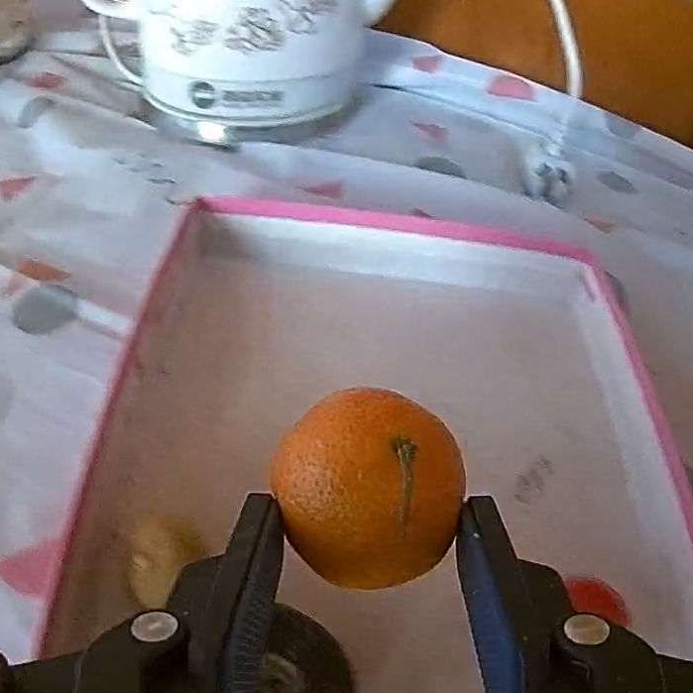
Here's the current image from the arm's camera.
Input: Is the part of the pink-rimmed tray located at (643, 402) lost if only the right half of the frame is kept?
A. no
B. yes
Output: A. no
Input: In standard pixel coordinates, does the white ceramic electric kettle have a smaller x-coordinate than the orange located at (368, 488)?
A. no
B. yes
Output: B. yes
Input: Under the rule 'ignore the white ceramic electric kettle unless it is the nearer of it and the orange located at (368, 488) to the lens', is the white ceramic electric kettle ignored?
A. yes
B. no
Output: A. yes
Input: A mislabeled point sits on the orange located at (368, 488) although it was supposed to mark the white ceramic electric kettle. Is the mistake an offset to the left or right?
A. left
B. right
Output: B. right
